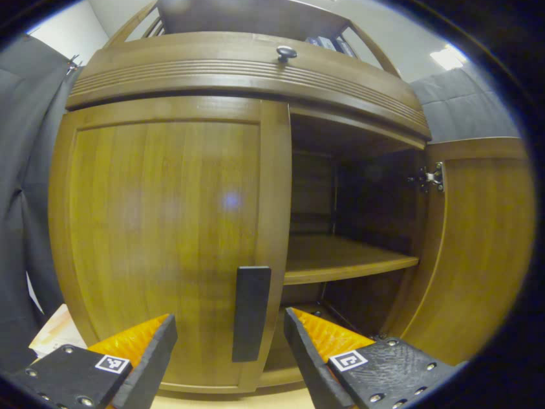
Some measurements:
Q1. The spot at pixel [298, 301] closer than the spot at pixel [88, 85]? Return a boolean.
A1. false

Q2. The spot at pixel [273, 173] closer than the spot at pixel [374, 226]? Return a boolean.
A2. true

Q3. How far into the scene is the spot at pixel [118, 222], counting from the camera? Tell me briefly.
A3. 7 inches from the camera.

